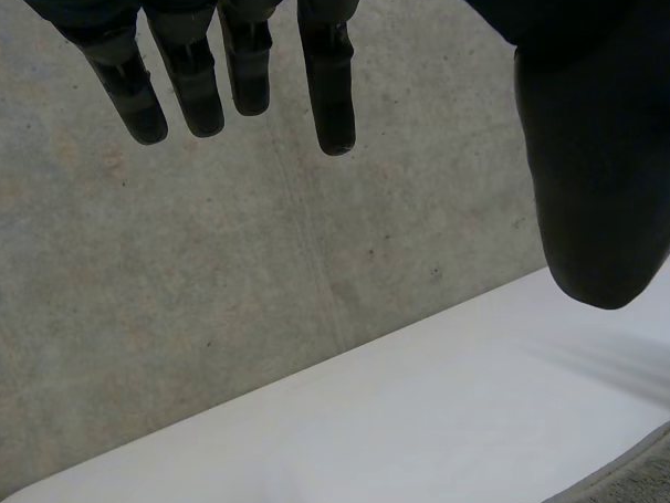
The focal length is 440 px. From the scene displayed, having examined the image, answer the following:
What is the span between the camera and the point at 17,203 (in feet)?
1.966

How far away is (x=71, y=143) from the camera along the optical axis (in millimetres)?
615

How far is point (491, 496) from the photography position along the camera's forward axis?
357 mm

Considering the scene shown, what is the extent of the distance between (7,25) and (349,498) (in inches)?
28.67

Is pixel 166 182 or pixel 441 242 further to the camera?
pixel 441 242

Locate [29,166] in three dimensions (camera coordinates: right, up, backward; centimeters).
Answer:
(-42.8, 11.9, -60.1)

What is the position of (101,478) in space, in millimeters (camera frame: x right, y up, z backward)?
(-318, -308, -582)

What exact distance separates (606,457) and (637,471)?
4.9 centimetres

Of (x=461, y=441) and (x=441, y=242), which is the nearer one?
(x=461, y=441)

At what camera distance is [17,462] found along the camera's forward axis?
62.2cm

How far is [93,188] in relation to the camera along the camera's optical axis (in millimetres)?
627

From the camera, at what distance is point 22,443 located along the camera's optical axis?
0.623 meters

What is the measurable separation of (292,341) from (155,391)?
0.228 m

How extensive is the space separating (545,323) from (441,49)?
0.510 metres

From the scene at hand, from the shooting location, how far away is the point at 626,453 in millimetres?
351

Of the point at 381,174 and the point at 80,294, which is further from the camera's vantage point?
the point at 381,174

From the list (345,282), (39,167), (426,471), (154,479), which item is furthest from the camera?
(345,282)

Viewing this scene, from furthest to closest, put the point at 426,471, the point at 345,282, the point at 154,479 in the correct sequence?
the point at 345,282 > the point at 154,479 > the point at 426,471

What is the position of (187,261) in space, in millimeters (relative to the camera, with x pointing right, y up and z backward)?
(-230, -16, -675)

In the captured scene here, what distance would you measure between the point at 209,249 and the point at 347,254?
0.232 meters

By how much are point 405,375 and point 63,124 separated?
602mm

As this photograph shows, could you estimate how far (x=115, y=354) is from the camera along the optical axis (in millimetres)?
652

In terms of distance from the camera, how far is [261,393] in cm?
70.0
